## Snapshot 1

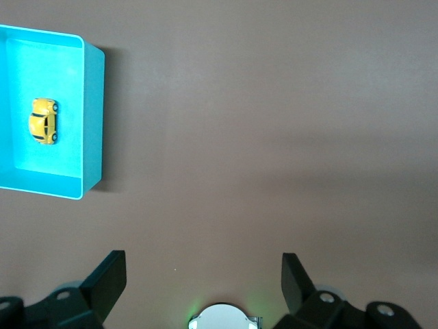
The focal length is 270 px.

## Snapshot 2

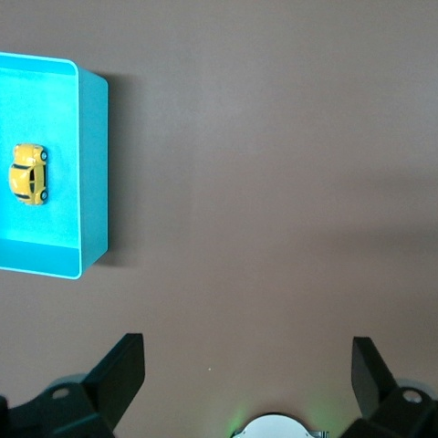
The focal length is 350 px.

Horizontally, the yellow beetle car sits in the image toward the left.
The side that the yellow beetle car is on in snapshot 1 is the left.
